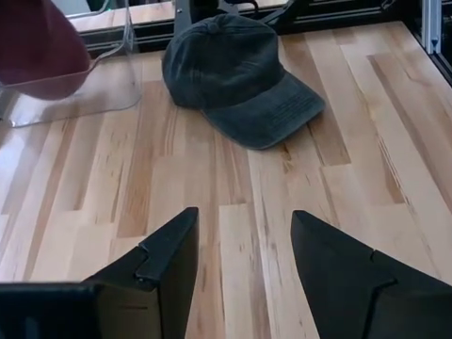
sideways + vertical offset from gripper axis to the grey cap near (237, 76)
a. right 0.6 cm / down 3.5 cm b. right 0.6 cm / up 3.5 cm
b

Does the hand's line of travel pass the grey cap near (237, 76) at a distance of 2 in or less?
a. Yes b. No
a

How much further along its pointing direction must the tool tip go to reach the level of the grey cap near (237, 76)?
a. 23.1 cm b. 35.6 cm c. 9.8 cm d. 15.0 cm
b

